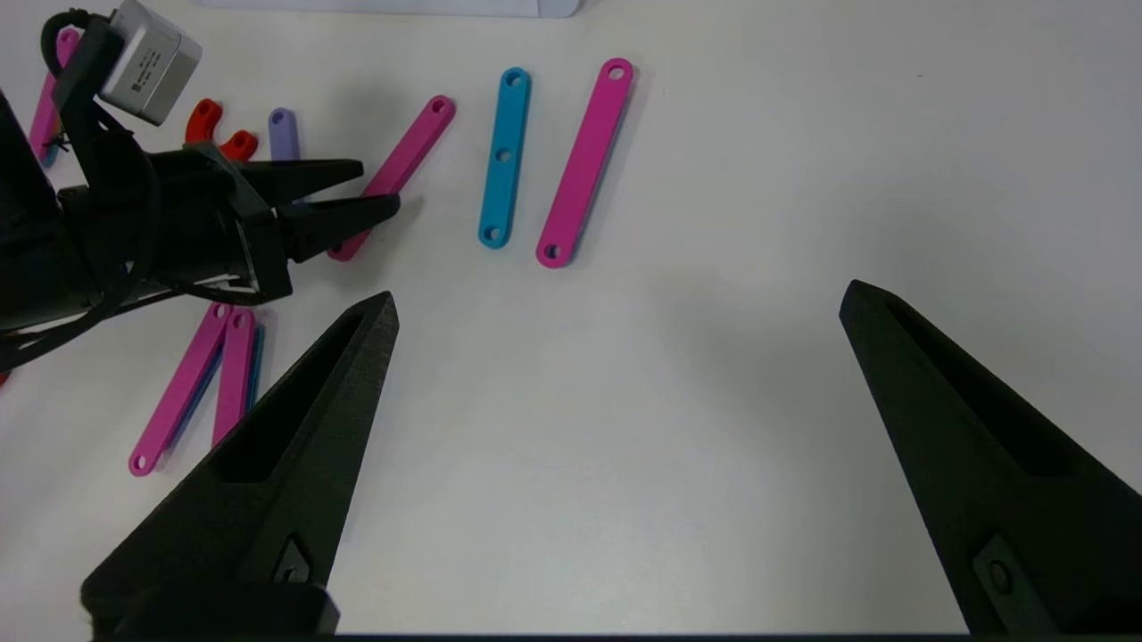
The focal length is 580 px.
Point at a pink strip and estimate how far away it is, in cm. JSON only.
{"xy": [565, 224], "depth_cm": 32.8}
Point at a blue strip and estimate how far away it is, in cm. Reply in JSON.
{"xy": [493, 233], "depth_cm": 35.3}
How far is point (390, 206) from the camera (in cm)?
36.2
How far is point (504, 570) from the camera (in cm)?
30.9
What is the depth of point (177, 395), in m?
0.385
